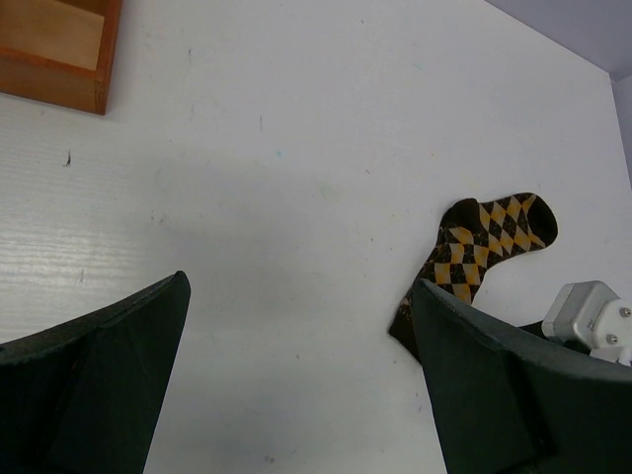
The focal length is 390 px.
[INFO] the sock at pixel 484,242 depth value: 46.8 centimeters
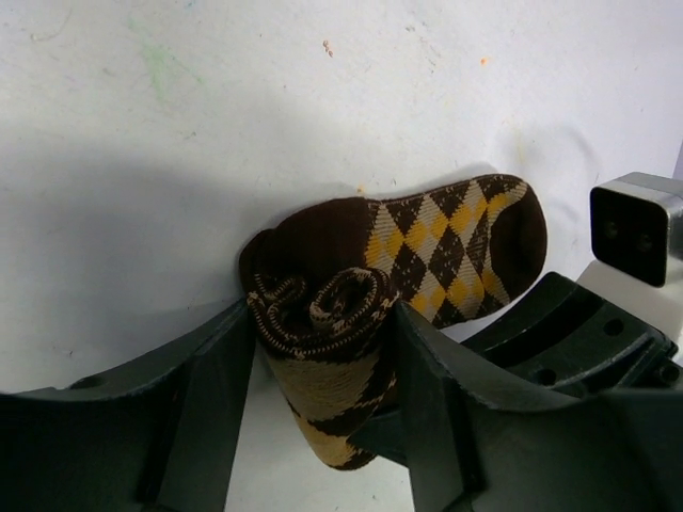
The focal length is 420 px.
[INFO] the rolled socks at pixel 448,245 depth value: 21.1 centimeters
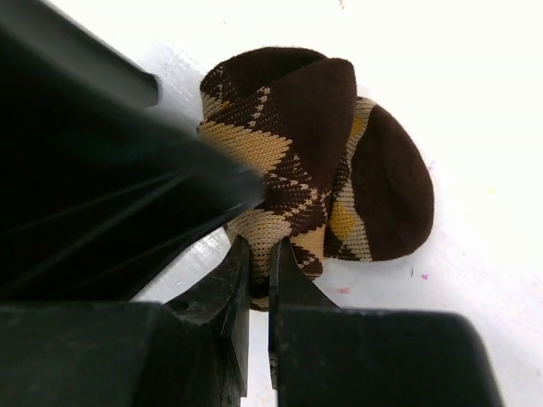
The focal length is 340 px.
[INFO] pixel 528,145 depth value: 16.7 centimeters
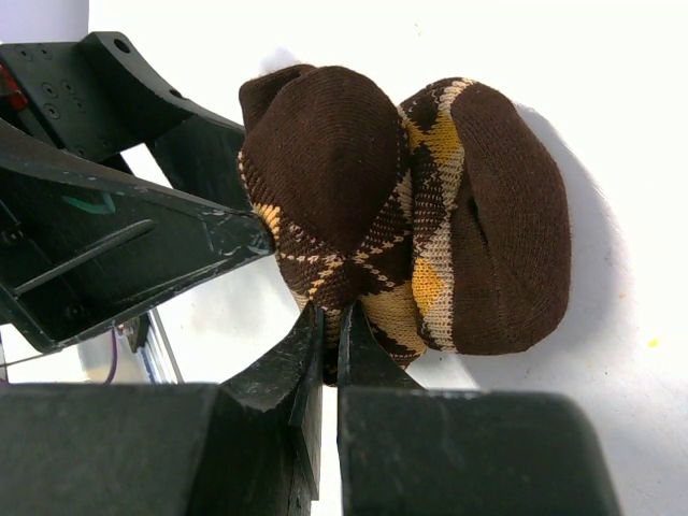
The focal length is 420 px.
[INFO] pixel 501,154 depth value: 10.5 centimeters
